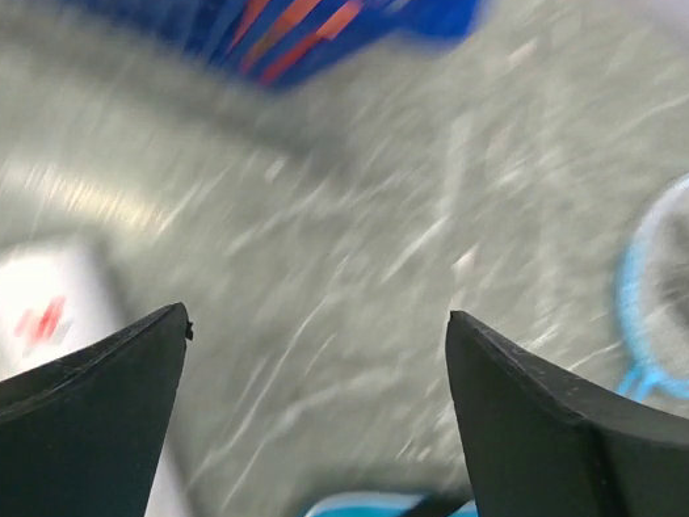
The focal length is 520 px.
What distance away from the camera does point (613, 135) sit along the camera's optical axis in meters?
0.50

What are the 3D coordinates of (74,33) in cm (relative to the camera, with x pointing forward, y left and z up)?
(32.9, 17.7, 14.7)

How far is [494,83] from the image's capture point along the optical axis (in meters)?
0.45

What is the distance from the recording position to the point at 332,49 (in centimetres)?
26.2

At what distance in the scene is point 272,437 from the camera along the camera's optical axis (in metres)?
0.38

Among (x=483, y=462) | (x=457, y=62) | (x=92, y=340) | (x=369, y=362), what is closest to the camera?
(x=483, y=462)

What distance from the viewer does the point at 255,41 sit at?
0.934 ft

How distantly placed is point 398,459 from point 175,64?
13.55 inches

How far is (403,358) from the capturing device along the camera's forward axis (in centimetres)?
41.8

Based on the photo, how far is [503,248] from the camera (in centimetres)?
45.4

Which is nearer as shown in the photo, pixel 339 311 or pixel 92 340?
pixel 92 340

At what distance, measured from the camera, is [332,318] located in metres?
0.40

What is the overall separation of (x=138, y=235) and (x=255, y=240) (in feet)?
0.26

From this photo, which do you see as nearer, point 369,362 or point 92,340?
point 92,340

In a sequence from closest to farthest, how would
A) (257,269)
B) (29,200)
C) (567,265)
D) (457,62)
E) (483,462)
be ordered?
(483,462)
(29,200)
(257,269)
(457,62)
(567,265)

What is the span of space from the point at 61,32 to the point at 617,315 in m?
0.52

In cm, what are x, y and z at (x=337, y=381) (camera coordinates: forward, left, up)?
(39.7, 0.5, -9.5)

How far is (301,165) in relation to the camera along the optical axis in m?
0.39

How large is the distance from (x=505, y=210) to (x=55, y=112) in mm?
357

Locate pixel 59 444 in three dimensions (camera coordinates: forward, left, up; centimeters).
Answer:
(8.2, 4.6, -3.0)

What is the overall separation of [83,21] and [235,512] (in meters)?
0.35

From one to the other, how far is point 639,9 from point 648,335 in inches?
12.80

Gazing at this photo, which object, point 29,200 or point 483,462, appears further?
point 29,200
